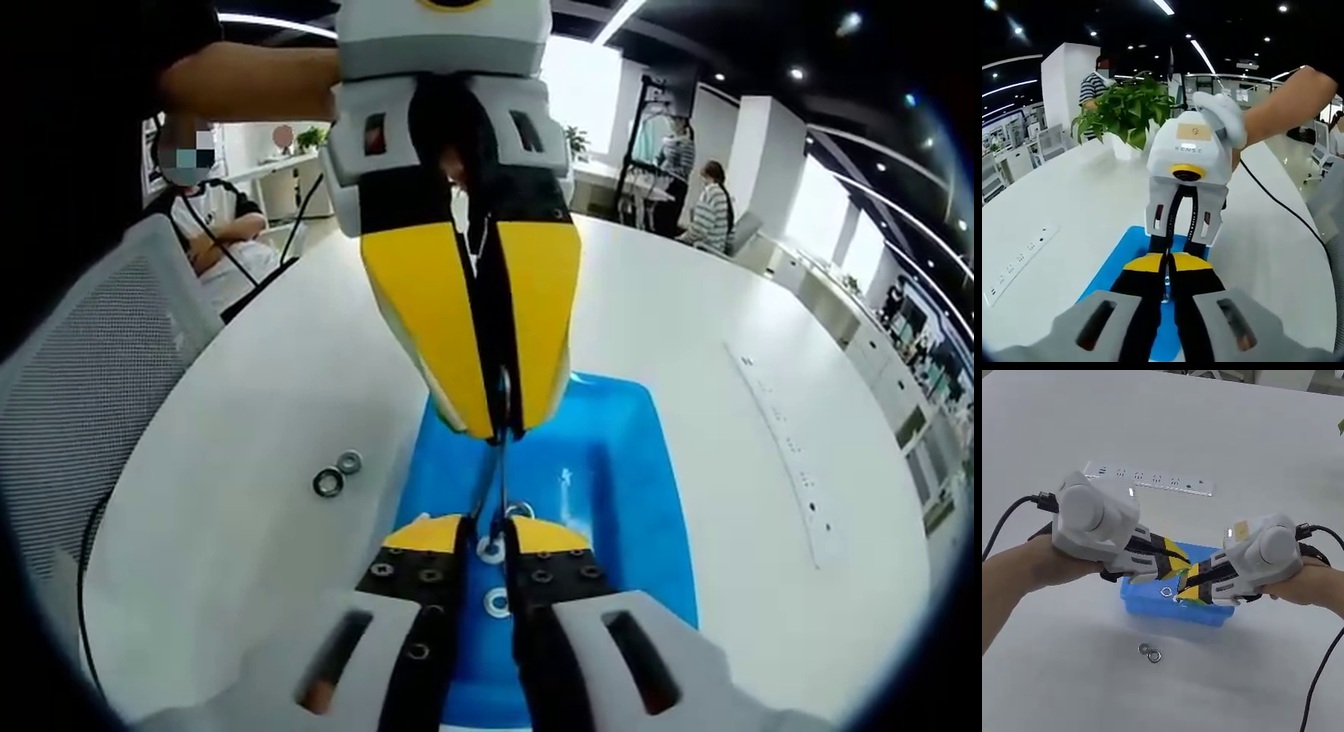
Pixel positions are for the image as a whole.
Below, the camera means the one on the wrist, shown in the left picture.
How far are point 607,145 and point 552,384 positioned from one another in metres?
4.277

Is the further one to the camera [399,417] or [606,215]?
[606,215]

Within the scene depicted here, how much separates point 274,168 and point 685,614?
3238 mm

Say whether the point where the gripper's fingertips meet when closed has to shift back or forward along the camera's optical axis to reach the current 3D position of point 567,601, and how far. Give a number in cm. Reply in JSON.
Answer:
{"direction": "back", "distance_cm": 6.7}

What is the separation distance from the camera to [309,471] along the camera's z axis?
0.548 feet

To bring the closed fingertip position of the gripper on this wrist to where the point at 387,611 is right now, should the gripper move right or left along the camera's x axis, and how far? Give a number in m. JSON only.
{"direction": "left", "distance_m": 0.025}

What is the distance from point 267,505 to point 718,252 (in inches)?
85.45

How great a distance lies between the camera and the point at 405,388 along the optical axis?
0.226 meters

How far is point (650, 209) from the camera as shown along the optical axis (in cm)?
187.4

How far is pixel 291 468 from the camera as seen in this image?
16.6 cm

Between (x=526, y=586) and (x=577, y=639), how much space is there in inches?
0.95

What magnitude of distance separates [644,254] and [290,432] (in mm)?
606

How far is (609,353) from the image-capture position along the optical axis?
28.3cm

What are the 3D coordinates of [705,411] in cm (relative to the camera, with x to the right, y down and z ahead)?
(19.3, 3.5, 23.8)

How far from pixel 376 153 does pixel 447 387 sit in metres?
0.069

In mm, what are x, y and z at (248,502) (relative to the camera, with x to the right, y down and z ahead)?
(-144, 78, 143)

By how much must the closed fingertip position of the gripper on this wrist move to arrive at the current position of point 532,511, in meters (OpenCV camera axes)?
(0.020, 0.014, 0.038)

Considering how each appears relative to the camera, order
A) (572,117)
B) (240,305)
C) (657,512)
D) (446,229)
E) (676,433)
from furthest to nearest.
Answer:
(572,117) > (240,305) > (676,433) > (657,512) > (446,229)

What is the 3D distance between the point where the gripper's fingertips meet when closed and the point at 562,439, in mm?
87

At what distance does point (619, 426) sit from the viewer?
0.185 m

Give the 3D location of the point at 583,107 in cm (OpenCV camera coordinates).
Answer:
(113.6, -316.5, 274.5)

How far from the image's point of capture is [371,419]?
204 mm

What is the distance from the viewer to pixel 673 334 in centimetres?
32.3

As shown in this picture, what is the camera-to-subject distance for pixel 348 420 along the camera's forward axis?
0.656ft

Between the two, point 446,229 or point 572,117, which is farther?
point 572,117

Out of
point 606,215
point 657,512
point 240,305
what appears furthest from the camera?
point 606,215
